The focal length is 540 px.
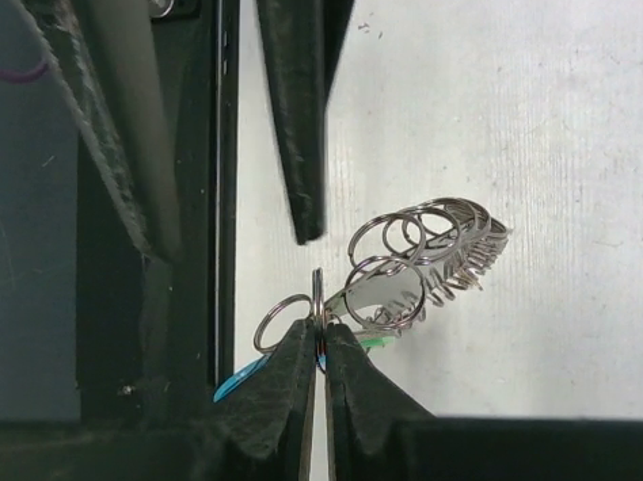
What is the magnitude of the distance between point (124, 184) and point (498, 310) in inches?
14.01

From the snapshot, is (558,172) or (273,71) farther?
(558,172)

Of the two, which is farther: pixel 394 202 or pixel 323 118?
pixel 394 202

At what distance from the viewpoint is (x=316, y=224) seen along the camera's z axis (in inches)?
3.76

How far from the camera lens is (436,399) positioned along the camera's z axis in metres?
0.41

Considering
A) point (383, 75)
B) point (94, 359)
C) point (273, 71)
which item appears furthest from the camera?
point (94, 359)

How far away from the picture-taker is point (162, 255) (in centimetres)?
9.6

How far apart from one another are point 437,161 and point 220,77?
0.662ft

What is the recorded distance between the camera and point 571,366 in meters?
0.38

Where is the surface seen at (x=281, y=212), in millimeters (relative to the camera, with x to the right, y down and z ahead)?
(-33, -23, 449)

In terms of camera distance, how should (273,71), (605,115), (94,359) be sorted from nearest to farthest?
1. (273,71)
2. (605,115)
3. (94,359)

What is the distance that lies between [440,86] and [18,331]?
0.45m

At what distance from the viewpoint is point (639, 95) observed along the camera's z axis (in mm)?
380

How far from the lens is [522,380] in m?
0.39

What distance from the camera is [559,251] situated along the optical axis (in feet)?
1.27

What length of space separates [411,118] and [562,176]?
0.12m

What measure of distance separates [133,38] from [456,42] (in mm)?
366

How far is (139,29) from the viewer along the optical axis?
103 mm

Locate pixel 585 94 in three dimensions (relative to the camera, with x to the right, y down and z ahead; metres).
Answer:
(0.193, -0.107, 0.390)

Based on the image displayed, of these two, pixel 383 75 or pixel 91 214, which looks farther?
pixel 91 214

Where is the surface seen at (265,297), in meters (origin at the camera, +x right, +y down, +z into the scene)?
(-0.047, 0.048, 0.448)

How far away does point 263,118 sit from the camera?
45.7 centimetres

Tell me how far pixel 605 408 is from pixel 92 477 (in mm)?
422
